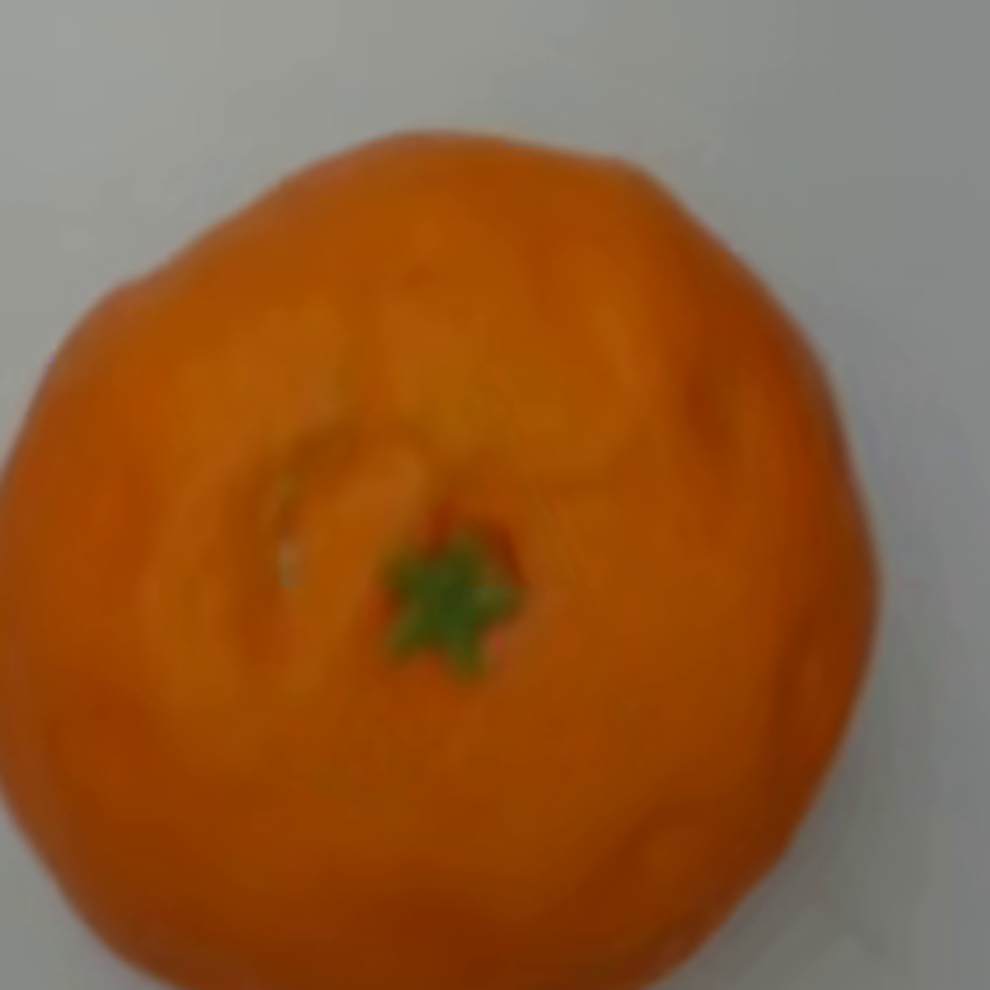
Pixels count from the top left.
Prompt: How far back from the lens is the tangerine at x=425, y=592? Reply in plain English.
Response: Estimated at 154mm.

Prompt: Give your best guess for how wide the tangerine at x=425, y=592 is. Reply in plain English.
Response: 72mm wide.

